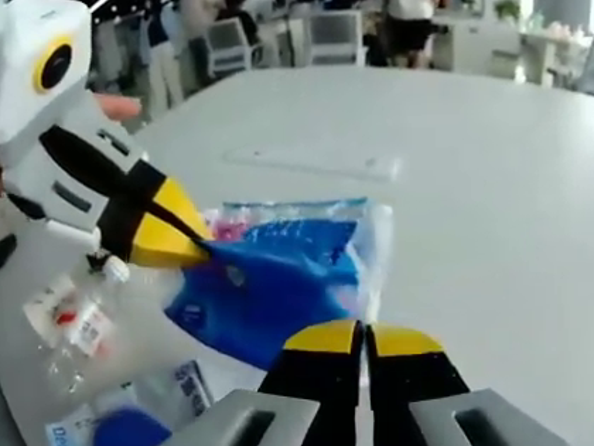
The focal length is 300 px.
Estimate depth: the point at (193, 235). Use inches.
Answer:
6.7 inches.
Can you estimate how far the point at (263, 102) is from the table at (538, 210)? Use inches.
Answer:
26.0 inches.
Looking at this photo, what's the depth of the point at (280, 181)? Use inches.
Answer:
16.8 inches.
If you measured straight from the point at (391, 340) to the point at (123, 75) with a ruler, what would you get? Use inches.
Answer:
220.3 inches.
